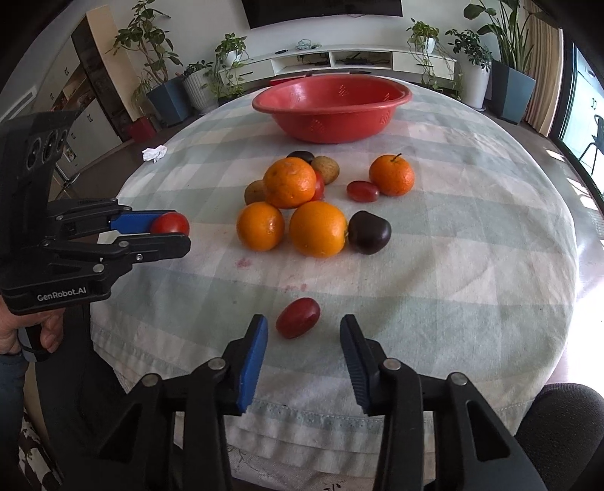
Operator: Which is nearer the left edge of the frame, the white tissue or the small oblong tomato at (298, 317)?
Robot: the white tissue
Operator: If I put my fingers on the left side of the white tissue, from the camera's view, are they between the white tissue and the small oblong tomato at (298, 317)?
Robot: no
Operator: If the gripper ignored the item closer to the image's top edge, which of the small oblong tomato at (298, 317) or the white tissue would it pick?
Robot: the small oblong tomato
